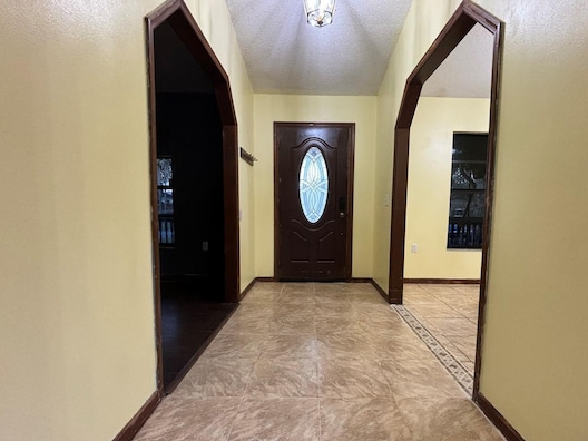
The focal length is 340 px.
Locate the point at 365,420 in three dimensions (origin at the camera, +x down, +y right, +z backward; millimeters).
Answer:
(893, 323, -1454)

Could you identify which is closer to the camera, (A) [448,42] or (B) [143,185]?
(B) [143,185]

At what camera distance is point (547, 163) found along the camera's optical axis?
1174 millimetres

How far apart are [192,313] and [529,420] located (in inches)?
104

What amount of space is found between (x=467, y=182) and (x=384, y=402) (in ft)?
11.8

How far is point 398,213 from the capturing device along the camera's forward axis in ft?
10.7

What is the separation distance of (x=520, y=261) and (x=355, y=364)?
1.14 meters

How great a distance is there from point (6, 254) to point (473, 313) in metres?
3.32

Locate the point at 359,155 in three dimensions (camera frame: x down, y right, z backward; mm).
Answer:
(-818, 841, -4337)

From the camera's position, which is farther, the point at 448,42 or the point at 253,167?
the point at 253,167

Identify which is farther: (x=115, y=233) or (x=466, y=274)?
(x=466, y=274)

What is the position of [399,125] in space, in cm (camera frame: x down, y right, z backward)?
(-90, 101, -324)

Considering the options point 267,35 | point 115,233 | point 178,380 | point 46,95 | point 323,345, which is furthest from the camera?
point 267,35

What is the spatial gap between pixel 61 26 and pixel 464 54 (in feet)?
11.0

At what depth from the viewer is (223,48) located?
292 centimetres

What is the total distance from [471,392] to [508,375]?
0.39 metres

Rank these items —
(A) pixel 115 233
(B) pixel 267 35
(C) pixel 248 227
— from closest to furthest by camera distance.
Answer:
(A) pixel 115 233, (B) pixel 267 35, (C) pixel 248 227

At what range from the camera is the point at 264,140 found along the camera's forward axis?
4.41 m

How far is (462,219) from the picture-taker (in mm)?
4386

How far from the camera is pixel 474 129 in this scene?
4214 millimetres

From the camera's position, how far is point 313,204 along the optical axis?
4433 mm

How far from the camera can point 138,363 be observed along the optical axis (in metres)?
1.48

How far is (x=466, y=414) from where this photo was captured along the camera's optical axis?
4.84 feet
